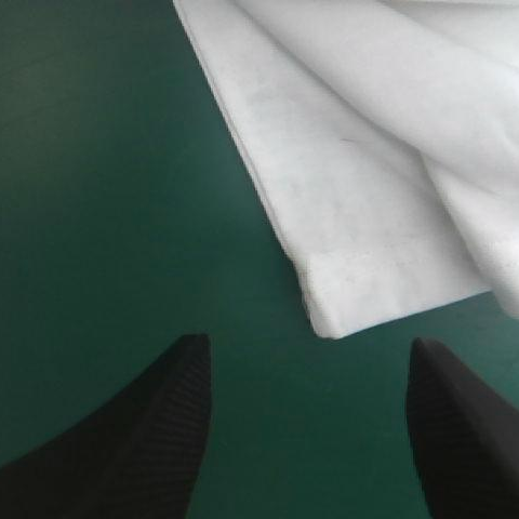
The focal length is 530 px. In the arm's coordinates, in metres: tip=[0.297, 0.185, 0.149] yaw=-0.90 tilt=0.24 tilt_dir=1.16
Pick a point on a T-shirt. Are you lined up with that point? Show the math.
T-shirt: pixel (327, 308)
Spot straight below the gripper: (326, 308)
Offset right in the picture ≈ 0.000 m
Offset up in the picture ≈ 0.000 m
Picture right, in the arm's axes = (cos(yaw), sin(yaw)) = (cos(-0.90), sin(-0.90)) = (0.622, -0.783)
Picture up, in the arm's axes = (-sin(yaw), cos(yaw)) = (0.783, 0.622)
Move = offset right × picture right + offset up × picture up = 0.000 × (0.622, -0.783) + 0.000 × (0.783, 0.622) = (0.000, 0.000) m
Goal = tip + move = (0.297, 0.185) + (0.000, 0.000) = (0.297, 0.185) m
Length of the move = √(0.000² + 0.000²) = 0.000 m
Lined up (within 0.02 m)? 0.000 < 0.02, so yes
